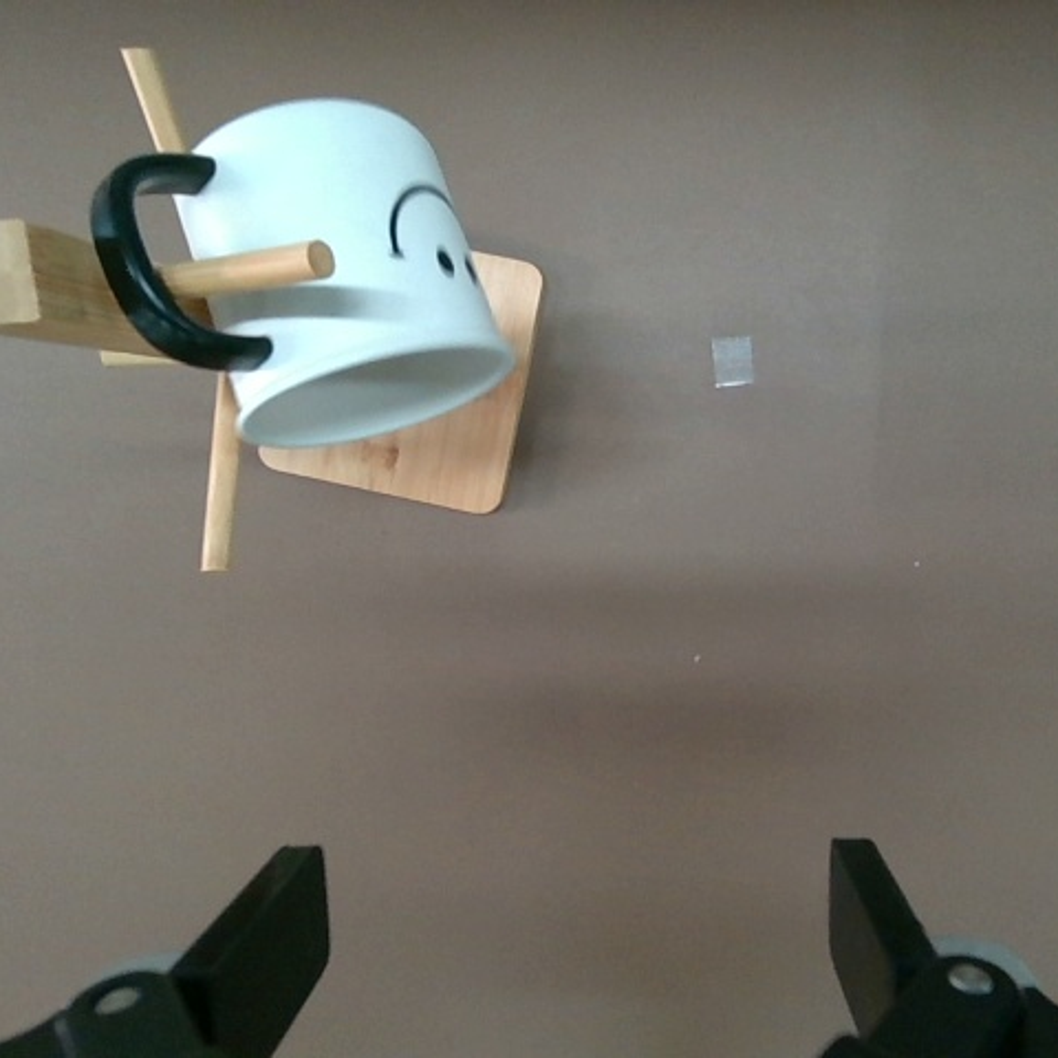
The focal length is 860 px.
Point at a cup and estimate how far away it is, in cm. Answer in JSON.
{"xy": [369, 351], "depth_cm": 26.6}
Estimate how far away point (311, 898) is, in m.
0.14
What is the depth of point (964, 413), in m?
0.54
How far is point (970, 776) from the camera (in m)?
0.56
